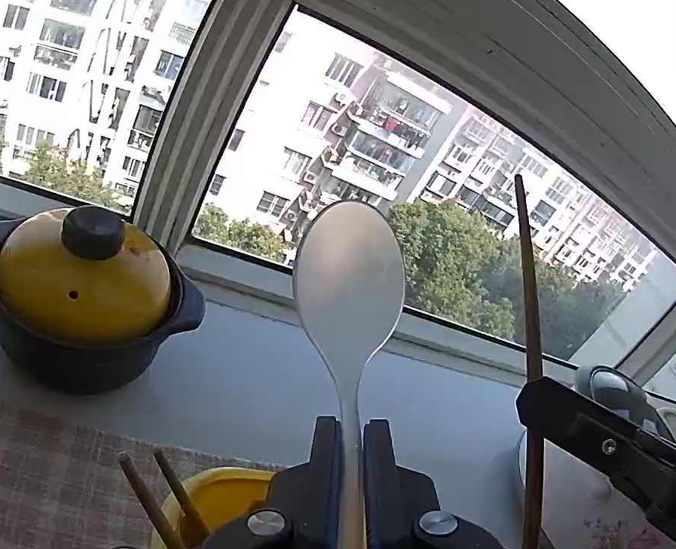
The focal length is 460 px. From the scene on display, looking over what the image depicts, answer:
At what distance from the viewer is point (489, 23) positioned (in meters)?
0.363

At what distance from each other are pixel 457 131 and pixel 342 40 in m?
0.168

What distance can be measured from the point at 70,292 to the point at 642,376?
971 mm

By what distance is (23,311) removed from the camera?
0.871 ft

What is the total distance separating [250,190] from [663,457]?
18.45 inches

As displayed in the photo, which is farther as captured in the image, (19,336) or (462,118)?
(462,118)

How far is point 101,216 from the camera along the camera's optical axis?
1.041 feet

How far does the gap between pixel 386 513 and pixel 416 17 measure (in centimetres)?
39.3

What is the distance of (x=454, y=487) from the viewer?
0.443m

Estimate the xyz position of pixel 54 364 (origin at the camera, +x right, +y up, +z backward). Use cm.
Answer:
(-20.2, -6.0, -28.2)

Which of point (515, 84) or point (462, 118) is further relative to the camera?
point (462, 118)

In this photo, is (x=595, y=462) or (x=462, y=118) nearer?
(x=595, y=462)

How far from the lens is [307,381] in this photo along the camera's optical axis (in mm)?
475

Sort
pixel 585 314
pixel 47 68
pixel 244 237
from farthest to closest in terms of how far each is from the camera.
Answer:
pixel 585 314 → pixel 244 237 → pixel 47 68

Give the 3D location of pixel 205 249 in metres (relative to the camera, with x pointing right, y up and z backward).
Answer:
(-0.155, 0.031, -0.532)

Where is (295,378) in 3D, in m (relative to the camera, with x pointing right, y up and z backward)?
(-0.044, -0.106, -0.469)

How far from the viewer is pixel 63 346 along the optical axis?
26.5cm

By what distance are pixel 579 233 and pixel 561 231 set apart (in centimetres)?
3.5

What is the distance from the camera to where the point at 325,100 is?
1.503ft

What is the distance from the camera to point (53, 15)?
1.142 feet

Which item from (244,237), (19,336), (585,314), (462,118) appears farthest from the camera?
(585,314)

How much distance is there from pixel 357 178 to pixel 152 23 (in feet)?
0.921

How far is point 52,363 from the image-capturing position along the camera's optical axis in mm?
280
